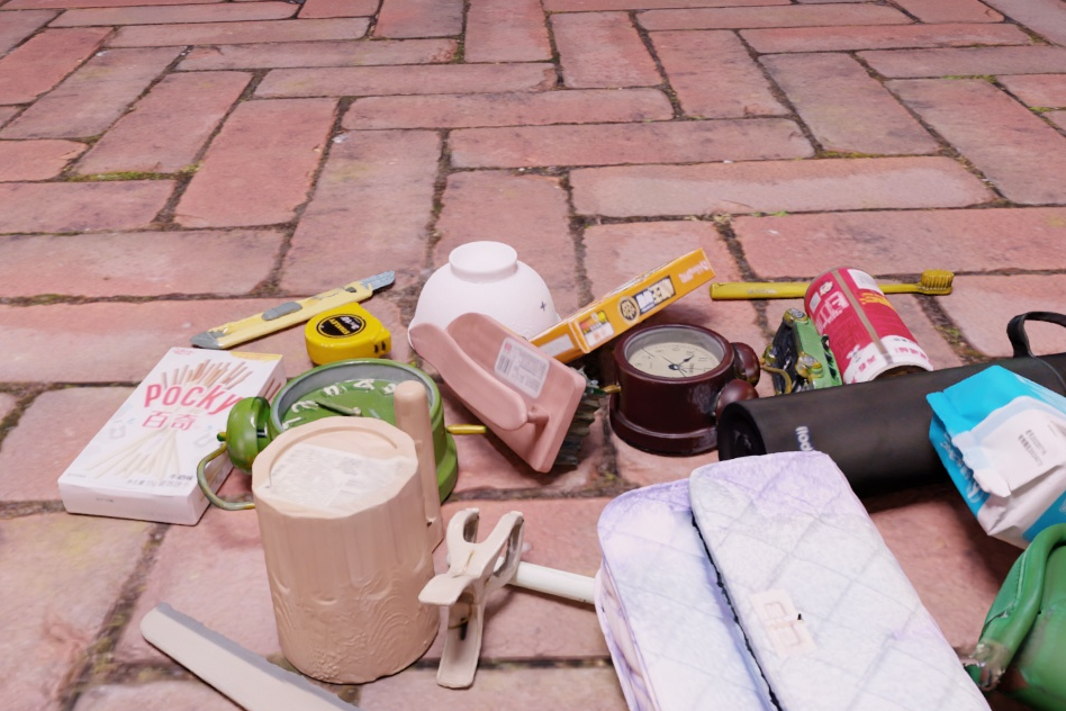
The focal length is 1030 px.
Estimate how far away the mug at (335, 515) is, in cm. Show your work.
Opposite edges: (331, 415), (369, 682)
True size across the line of sight ≈ 13.6 cm
Size in the image = √((369 - 331)² + (682 - 415)²) = 270 px
Distance = focal length · true size / size in the image = 1030 · 13.6 / 270 = 51.9 cm
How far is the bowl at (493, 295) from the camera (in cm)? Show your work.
Opposite edges: (415, 308), (560, 318)
True size across the line of sight ≈ 10.8 cm
Size in the image = √((560 - 415)² + (318 - 308)²) = 145 px
Distance = focal length · true size / size in the image = 1030 · 10.8 / 145 = 76.7 cm
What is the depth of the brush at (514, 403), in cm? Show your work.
Opposite edges: (414, 325), (563, 461)
True size across the line of sight ≈ 12.9 cm
Size in the image = √((563 - 414)² + (461 - 325)²) = 202 px
Distance = focal length · true size / size in the image = 1030 · 12.9 / 202 = 65.8 cm
